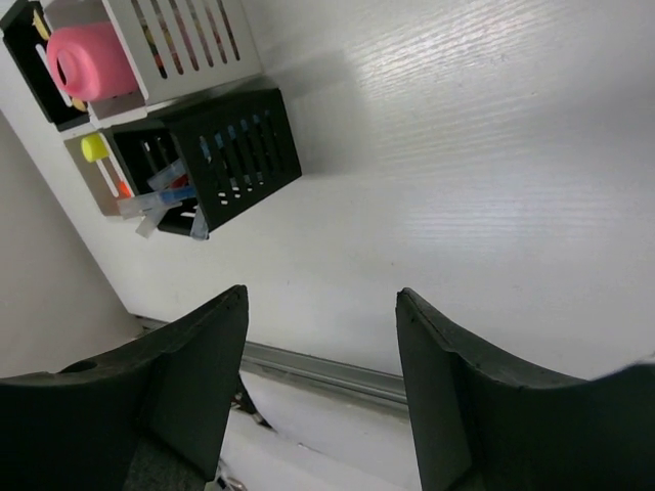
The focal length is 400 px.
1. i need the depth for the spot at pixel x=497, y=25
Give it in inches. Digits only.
8.3
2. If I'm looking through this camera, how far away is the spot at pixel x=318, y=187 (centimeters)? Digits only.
34.6
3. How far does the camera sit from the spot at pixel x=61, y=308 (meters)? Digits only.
0.797
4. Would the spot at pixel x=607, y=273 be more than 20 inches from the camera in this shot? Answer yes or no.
no
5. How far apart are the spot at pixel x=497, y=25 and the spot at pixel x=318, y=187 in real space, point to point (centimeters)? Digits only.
18.2
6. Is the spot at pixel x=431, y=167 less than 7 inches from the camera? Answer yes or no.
no
